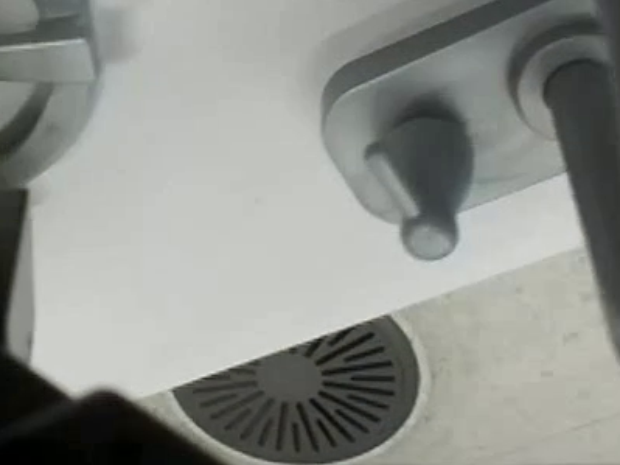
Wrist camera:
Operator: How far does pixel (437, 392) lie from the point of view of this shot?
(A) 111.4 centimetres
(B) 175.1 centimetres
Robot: A
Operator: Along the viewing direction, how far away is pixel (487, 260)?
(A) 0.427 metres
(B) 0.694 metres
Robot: A
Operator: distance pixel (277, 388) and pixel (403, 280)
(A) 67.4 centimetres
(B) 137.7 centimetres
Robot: A
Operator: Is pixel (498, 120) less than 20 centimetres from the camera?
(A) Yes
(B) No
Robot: B
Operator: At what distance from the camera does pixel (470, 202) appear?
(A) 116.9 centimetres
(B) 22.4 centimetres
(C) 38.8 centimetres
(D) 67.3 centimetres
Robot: C
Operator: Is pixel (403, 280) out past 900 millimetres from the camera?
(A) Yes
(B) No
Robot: B
